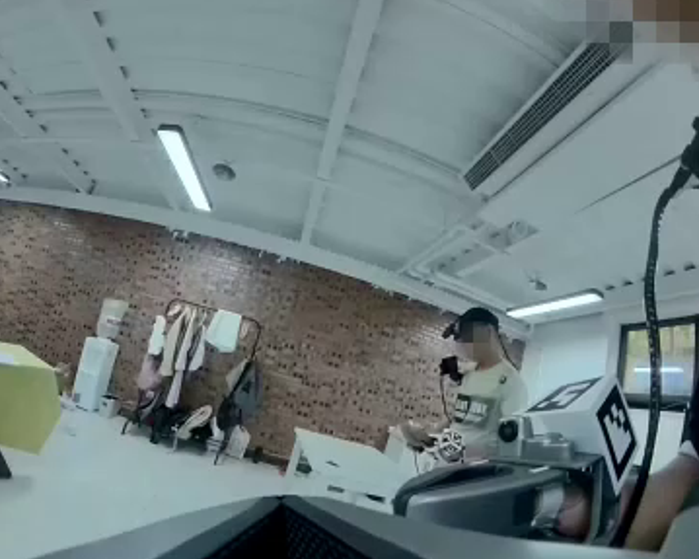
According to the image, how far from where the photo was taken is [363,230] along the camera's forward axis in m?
3.583

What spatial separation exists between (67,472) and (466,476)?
233.3cm

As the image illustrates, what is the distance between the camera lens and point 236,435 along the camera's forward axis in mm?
2722

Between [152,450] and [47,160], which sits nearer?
[152,450]

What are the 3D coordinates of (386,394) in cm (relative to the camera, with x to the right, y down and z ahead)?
(49.3, 136.5, 345.3)

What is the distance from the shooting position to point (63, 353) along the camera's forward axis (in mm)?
2474

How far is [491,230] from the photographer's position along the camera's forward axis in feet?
9.524

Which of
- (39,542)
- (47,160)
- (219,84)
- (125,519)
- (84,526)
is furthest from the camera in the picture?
(47,160)

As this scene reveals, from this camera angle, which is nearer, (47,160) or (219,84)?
(219,84)

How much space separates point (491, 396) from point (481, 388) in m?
0.070

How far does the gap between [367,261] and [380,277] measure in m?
0.259

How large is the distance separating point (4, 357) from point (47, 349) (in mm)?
2651

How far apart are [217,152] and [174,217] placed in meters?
1.271

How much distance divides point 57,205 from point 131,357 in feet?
8.717

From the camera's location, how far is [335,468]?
3.956 feet

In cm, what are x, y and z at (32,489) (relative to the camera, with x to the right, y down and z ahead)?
(-172.0, 108.4, 72.7)

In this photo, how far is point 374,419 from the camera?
3.326 meters

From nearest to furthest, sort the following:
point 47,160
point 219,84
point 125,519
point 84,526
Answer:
point 84,526, point 125,519, point 219,84, point 47,160

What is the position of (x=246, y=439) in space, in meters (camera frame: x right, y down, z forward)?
(-1.097, 1.759, 2.783)

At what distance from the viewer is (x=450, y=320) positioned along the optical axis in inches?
156.45

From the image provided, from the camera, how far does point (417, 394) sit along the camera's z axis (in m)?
3.562

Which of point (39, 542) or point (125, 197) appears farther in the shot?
point (125, 197)

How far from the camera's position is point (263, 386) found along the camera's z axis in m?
3.083
